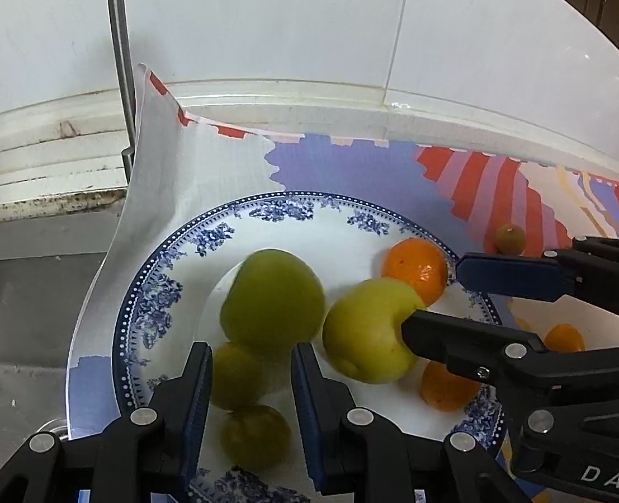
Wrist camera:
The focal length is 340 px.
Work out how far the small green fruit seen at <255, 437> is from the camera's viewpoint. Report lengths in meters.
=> I'd estimate 0.118 meters.
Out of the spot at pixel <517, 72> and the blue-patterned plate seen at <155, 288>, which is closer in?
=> That would be the blue-patterned plate seen at <155, 288>.
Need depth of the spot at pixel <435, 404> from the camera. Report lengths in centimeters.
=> Somewhere near 15.2 centimeters.
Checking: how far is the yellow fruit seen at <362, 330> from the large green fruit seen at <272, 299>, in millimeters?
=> Just about 42 millimeters.
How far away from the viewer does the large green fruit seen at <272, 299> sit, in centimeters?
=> About 13.9 centimeters.
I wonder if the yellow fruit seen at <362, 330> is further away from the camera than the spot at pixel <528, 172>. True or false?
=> false
